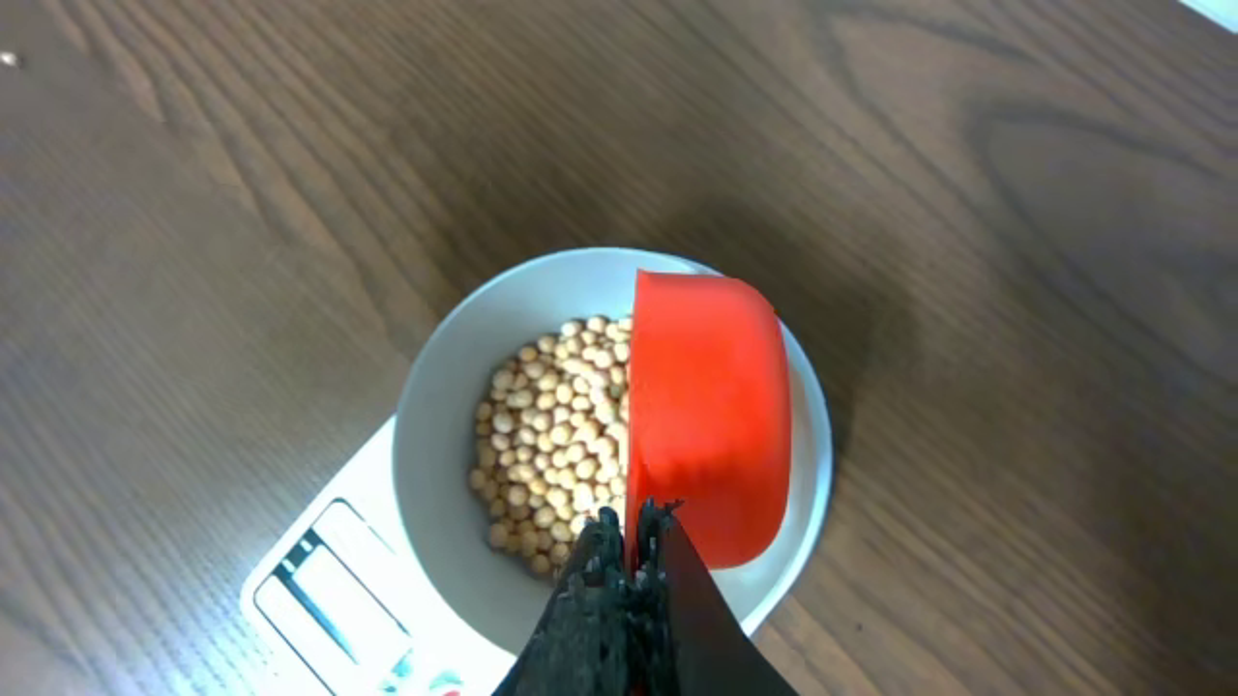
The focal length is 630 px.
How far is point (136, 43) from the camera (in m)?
0.312
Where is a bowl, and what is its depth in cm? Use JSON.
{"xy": [565, 287], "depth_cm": 20.1}
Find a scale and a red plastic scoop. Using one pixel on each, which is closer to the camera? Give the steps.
Scale: at (354, 621), depth ≈ 23.4 cm
Red plastic scoop: at (710, 393), depth ≈ 11.1 cm
Compare the depths: 11.1 < 23.4
Answer: red plastic scoop
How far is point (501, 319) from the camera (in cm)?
20.3
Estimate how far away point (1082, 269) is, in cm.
26.2
